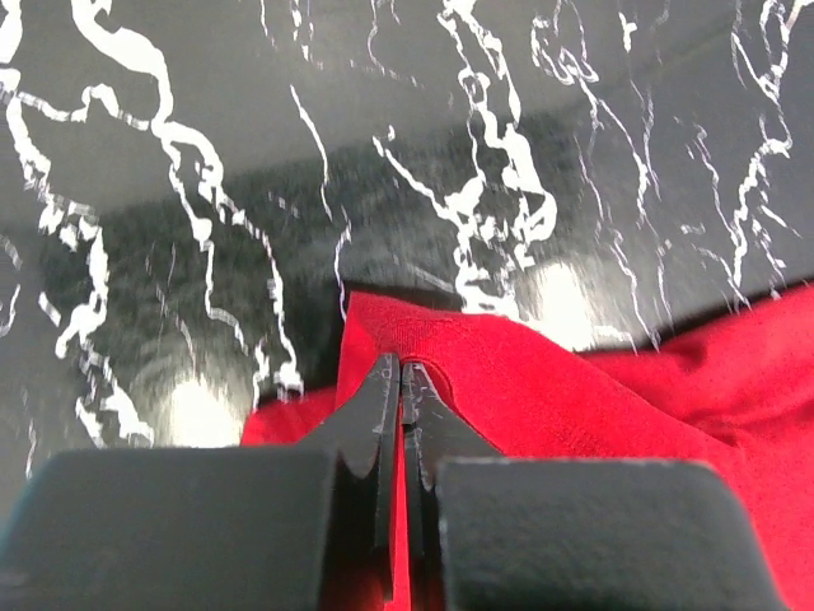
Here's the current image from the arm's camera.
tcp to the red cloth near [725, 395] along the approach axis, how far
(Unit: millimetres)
About 46 millimetres along the axis.

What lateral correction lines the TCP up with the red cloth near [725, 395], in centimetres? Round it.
Maybe 16 centimetres to the right.

